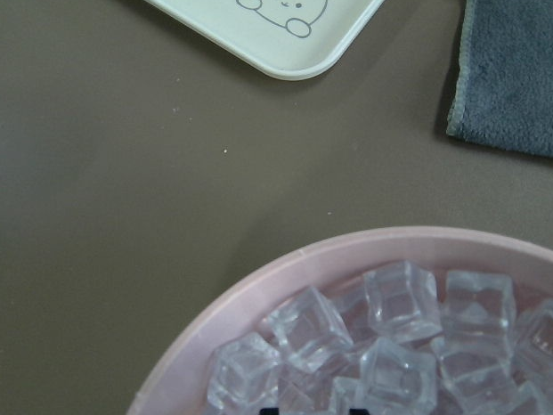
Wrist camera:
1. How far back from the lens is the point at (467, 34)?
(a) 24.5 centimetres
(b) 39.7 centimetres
a
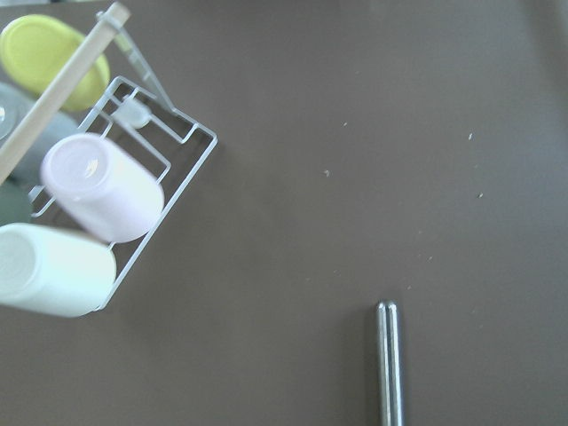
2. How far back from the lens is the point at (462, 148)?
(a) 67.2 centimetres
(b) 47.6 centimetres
b
